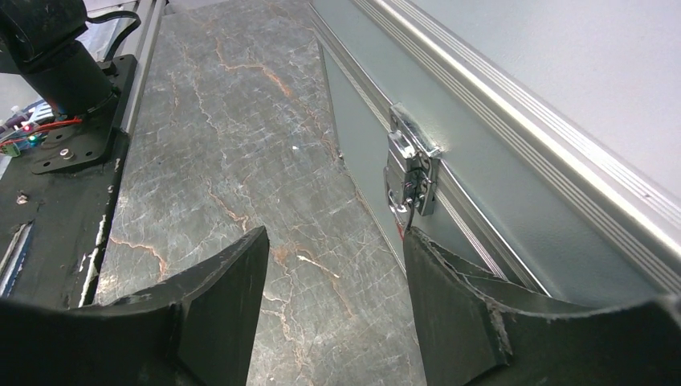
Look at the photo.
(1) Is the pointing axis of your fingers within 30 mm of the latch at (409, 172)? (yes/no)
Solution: No.
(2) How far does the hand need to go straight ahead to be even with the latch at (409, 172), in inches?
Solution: 0.2
